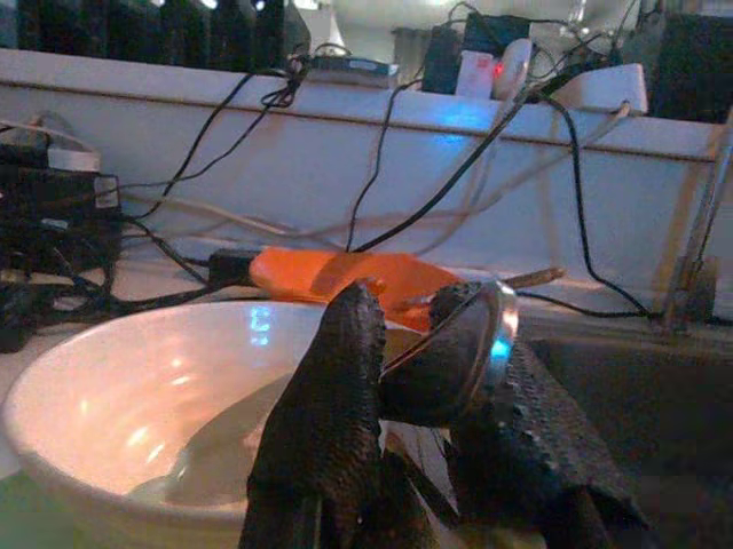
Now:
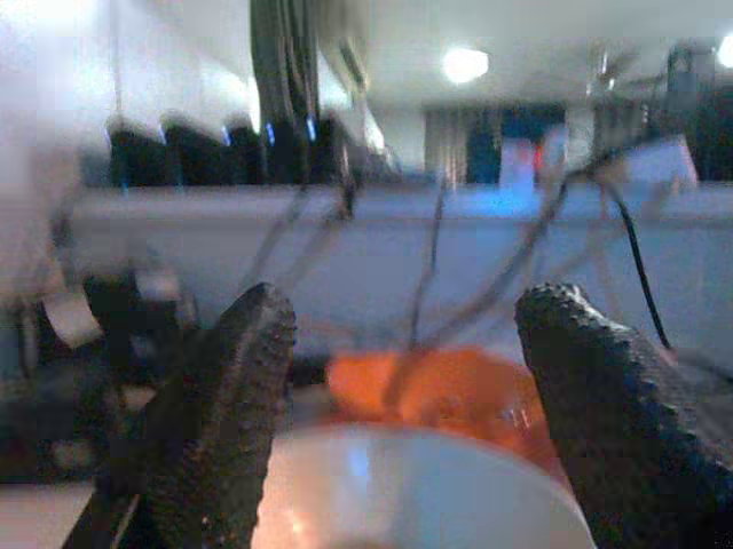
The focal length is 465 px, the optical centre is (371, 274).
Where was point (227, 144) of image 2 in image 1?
[162, 13]
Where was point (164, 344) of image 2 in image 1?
[79, 226]
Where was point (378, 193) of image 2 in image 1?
[327, 88]
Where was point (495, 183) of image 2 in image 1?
[451, 91]
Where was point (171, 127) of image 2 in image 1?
out of view
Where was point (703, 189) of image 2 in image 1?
[651, 120]
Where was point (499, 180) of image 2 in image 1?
[456, 87]
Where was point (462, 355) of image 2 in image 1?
[395, 260]
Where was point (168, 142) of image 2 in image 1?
out of view
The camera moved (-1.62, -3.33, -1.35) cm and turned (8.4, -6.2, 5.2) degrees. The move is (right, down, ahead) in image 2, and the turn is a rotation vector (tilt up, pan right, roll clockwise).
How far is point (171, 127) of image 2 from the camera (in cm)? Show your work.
Same point in image 1: out of view, so can't triangulate
Depth ~ 65.3 cm
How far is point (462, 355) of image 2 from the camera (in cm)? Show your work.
Same point in image 1: (395, 260)
Lens distortion: small
Without the rotation = (395, 260) rotated by (-8.4, 6.2, -5.2) degrees = (448, 324)
Disparity in y = 324 - 355 = -31 px
Pixels from centre = 324 - 274 = 50 px
Depth = (focal length * move down - pixels from centre * move ahead) / disparity = (465 * (-3.33) - 50 * (-1.35)) / (-31) = (-1548.45 - (-67.5)) / (-31) = -1480.95 / (-31) = 47.8 cm
